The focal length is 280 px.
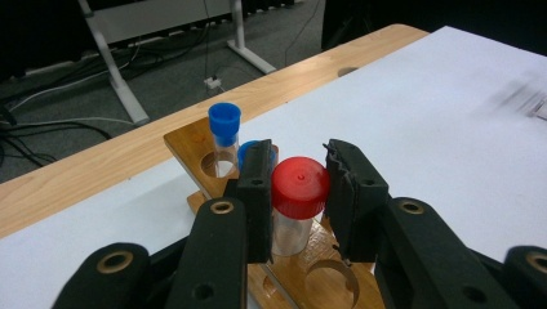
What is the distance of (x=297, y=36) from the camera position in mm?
1951

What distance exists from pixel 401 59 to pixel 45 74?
195.2cm

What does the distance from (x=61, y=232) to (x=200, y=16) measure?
156.0 centimetres

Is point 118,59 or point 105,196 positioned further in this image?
point 118,59

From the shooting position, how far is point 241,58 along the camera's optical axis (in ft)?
5.67

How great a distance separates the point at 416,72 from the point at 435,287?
0.43m

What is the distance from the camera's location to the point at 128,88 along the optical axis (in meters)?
1.44

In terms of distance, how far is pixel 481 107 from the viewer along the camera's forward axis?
13.69 inches

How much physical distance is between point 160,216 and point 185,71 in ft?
5.06

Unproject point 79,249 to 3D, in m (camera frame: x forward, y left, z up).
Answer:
(0.218, 0.152, -0.075)

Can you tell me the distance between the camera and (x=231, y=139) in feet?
0.48

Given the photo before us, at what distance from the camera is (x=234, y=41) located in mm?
1813

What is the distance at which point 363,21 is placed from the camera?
4.612 ft

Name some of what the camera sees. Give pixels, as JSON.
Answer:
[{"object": "clear tube", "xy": [299, 187]}]

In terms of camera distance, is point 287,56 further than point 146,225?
Yes

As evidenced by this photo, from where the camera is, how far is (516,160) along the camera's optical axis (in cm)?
28.4

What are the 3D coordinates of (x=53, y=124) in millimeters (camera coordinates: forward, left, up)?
(1312, 1036, 144)

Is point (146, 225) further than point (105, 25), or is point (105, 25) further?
point (105, 25)
